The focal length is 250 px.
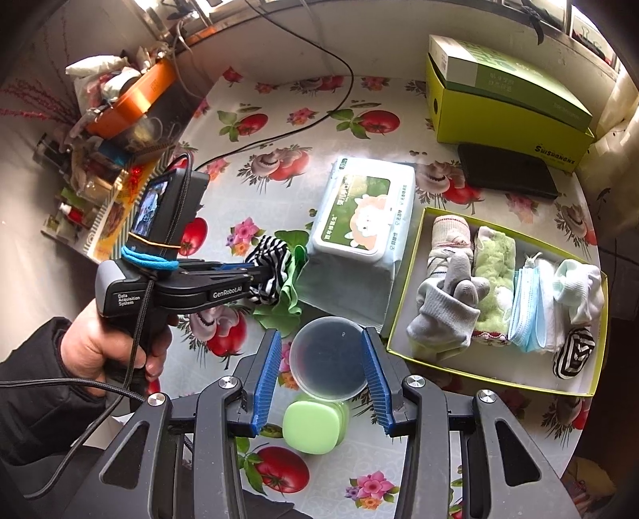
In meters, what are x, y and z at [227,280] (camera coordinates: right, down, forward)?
(-0.070, 0.007, 0.178)

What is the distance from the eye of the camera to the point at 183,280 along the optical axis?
15.7cm

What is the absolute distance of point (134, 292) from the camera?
0.127 meters

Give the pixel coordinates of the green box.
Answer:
(507, 108)

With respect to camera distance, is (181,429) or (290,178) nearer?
(181,429)

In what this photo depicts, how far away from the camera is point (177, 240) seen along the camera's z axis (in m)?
0.152

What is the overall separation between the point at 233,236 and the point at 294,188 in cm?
10.9

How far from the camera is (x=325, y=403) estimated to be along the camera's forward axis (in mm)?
180

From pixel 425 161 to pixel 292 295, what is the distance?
25.3 cm

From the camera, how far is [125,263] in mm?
139

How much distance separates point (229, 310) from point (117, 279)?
0.181m

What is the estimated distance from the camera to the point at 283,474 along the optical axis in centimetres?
21.0

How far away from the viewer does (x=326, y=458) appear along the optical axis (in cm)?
20.9

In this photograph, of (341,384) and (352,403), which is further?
(352,403)

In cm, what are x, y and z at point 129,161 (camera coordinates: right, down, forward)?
(-56.3, -32.9, 51.3)

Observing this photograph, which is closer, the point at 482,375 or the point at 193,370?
the point at 482,375

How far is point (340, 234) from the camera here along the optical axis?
0.694ft

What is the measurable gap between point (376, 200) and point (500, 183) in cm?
19.8
